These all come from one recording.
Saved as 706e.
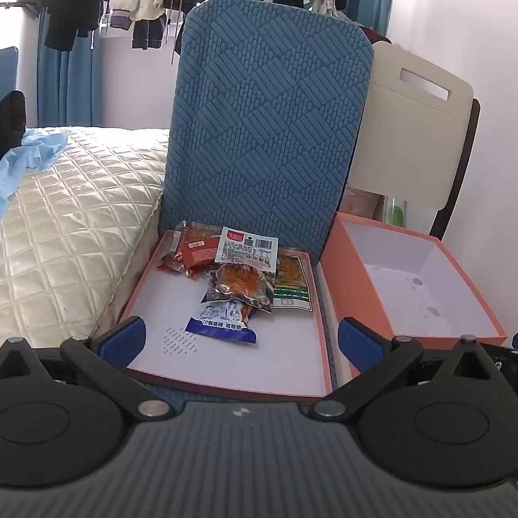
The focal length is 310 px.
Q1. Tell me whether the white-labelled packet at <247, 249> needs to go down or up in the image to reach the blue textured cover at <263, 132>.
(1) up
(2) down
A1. 1

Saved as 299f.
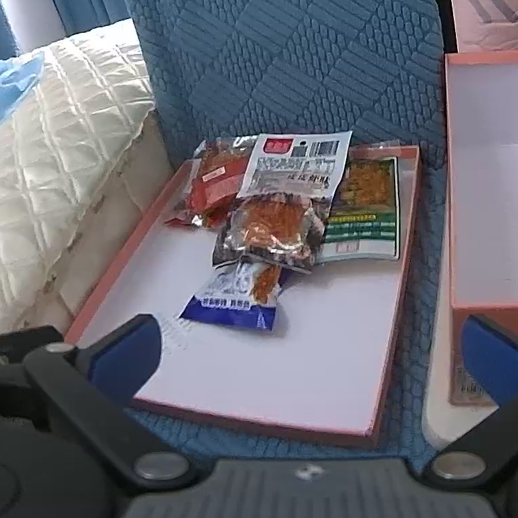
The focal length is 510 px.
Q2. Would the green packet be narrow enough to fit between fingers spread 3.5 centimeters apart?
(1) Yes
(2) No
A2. 2

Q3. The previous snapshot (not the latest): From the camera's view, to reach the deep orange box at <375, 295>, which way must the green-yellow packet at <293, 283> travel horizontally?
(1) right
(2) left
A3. 1

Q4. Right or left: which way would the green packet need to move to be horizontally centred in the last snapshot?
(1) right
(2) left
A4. 2

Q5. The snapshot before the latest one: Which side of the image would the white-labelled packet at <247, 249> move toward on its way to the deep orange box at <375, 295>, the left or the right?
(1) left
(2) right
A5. 2

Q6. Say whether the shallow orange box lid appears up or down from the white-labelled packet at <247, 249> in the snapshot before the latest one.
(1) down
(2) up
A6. 1

